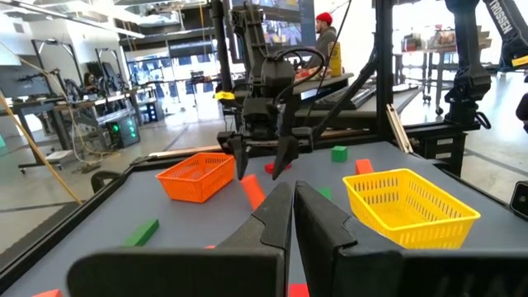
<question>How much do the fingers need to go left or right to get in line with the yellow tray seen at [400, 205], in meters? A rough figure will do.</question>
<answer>right: 0.21 meters</answer>
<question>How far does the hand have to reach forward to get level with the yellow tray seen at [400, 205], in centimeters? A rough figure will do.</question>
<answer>about 28 centimeters</answer>
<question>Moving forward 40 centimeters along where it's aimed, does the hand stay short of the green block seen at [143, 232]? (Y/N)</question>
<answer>N</answer>
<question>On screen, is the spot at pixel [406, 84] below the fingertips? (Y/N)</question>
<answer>N</answer>
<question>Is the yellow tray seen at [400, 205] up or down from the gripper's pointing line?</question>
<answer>down</answer>
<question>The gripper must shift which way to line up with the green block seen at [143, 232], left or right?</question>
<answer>left</answer>
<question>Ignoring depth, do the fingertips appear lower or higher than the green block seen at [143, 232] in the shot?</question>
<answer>higher</answer>
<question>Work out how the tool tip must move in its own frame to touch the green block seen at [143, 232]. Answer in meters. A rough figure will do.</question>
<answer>left: 0.21 meters, down: 0.21 meters, forward: 0.26 meters</answer>
